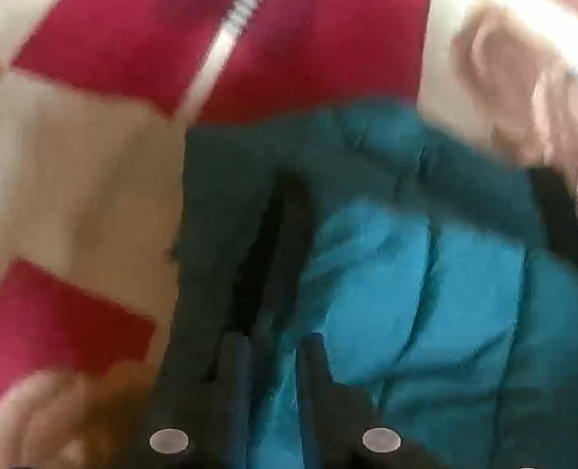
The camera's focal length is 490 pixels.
Distance of the spot at pixel (103,420) from the lens (m)?
=> 0.208 metres
How much distance lies between the spot at pixel (103,420) and the spot at pixel (431,16), point to point (m)?
=> 0.350 metres
How far is the spot at pixel (58,68) from me, looking through this camera (m)?
=> 0.261 metres
Between the spot at pixel (421,143) and the spot at pixel (272,38), which is nearer the lens?
=> The spot at pixel (421,143)
The spot at pixel (146,62) — depth (m)?
=> 0.272 metres
How much is the distance from the spot at pixel (410,131) to the spot at pixel (146,62) (m)?
=> 0.159 metres
Can you tell how far the spot at pixel (410,131) is from the camera (m)?
=> 0.239 metres
